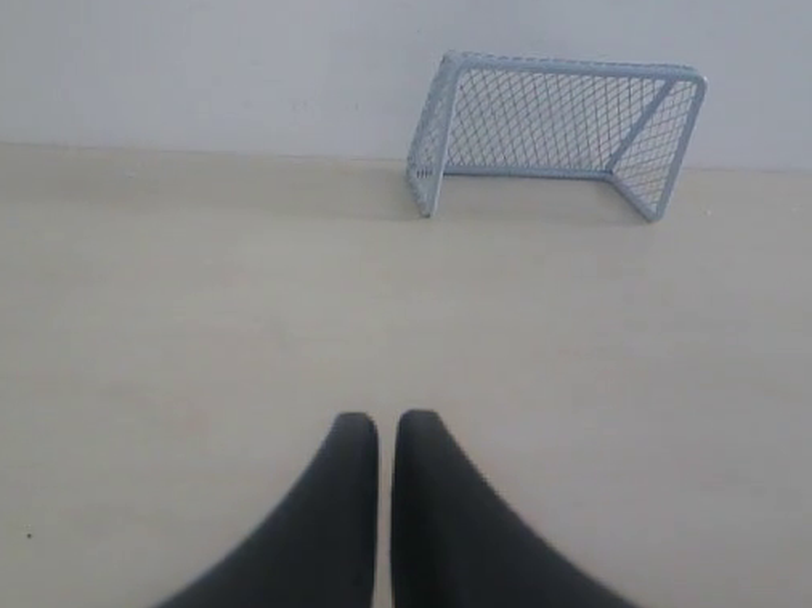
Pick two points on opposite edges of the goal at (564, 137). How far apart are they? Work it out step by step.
Physical size: about 21.3 cm
Endpoints: (415, 134), (689, 140)
Apparent size = sqrt((689 - 415)^2 + (140 - 134)^2) = 274 px
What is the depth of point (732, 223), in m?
0.670
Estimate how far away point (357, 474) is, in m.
0.094
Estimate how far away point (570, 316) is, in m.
0.512
